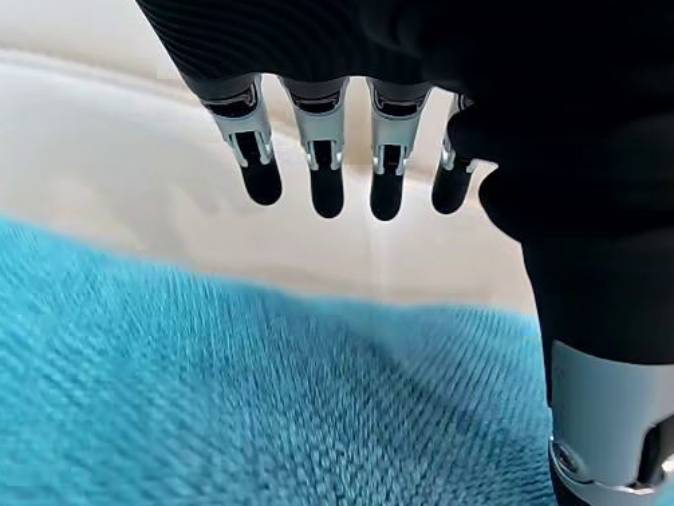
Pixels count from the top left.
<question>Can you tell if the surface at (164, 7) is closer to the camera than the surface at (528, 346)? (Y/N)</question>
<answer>Y</answer>
